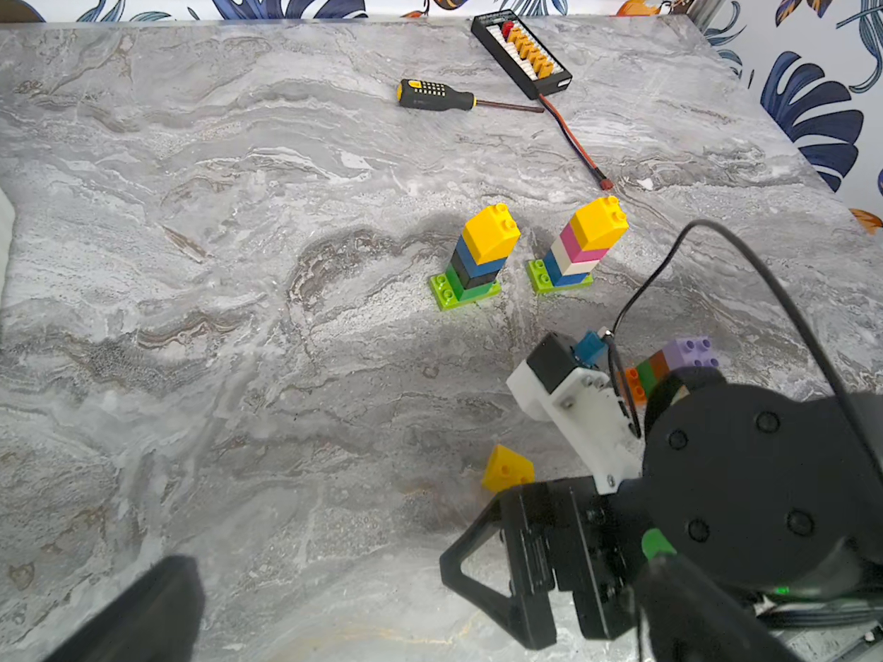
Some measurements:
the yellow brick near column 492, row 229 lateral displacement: right 5.6 cm
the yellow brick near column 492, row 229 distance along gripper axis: 30.7 cm
